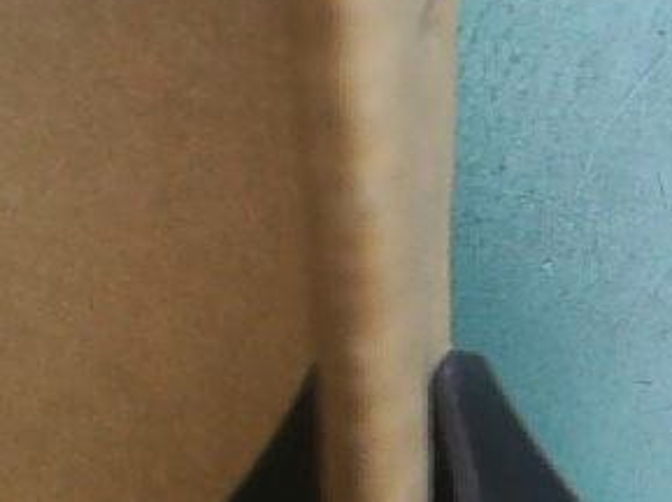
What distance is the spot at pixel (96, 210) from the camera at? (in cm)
About 16.8 cm
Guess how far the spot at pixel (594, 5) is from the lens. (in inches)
About 15.7 in
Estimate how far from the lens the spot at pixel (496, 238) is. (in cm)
About 39.3 cm
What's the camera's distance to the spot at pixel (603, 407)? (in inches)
About 15.0 in
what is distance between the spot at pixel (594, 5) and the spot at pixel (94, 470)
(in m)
About 0.278 m
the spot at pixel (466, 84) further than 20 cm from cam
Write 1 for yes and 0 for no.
1
